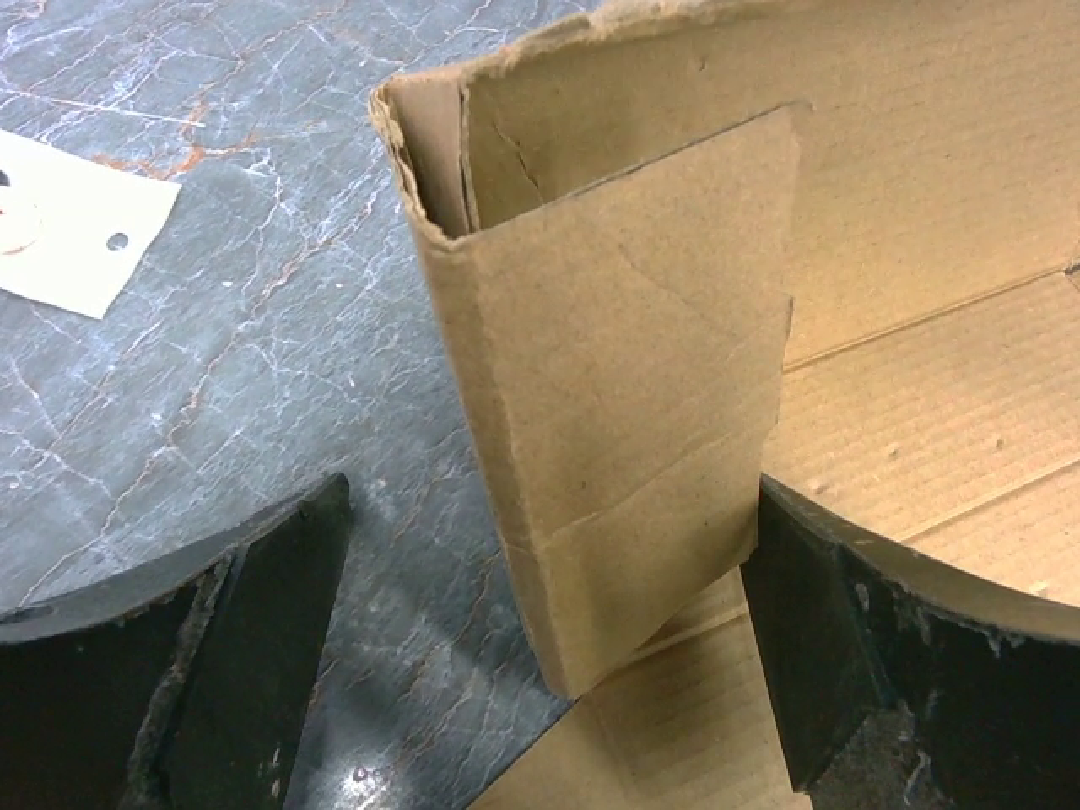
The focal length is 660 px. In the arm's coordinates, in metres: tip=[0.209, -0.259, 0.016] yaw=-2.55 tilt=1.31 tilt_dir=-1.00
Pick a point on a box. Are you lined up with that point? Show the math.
Box: pixel (631, 181)
Spot straight below the gripper: (540, 493)
Error right in the picture ≈ 0.006 m
Error up in the picture ≈ 0.002 m
Picture right, in the arm's axes = (cos(yaw), sin(yaw)) = (cos(-2.55), sin(-2.55)) = (-0.830, -0.558)
Picture up, in the arm's axes = (-sin(yaw), cos(yaw)) = (0.558, -0.830)
Move = error right * picture right + error up * picture up = 0.006 * (-0.830, -0.558) + 0.002 * (0.558, -0.830) = (-0.004, -0.005) m
Target = tip + move = (0.209, -0.259) + (-0.004, -0.005) = (0.205, -0.264) m
Length of the move = sqrt((-0.004)^2 + (-0.005)^2) = 0.006 m
Lined up (within 0.02 m)? 0.006 < 0.02, so yes
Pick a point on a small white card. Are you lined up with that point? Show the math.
Small white card: pixel (80, 220)
Spot straight below the gripper: (540, 493)
Error right in the picture ≈ -0.125 m
Error up in the picture ≈ 0.076 m
Picture right, in the arm's axes = (cos(yaw), sin(yaw)) = (cos(-2.55), sin(-2.55)) = (-0.830, -0.558)
Picture up, in the arm's axes = (-sin(yaw), cos(yaw)) = (0.558, -0.830)
Move = error right * picture right + error up * picture up = -0.125 * (-0.830, -0.558) + 0.076 * (0.558, -0.830) = (0.146, 0.007) m
Target = tip + move = (0.209, -0.259) + (0.146, 0.007) = (0.355, -0.252) m
Length of the move = sqrt(0.146^2 + 0.007^2) = 0.146 m
Lined up (within 0.02 m)? 0.146 >= 0.02, so no
